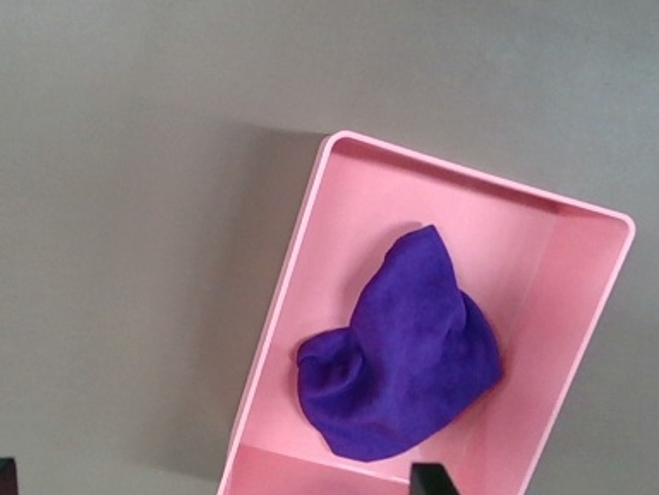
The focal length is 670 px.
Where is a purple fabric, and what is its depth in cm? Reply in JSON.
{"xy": [385, 378], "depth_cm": 58.4}
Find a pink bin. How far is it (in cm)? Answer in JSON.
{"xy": [538, 256], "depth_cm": 60.0}
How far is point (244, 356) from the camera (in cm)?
61.3
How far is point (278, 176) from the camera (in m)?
0.574
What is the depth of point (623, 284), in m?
0.608
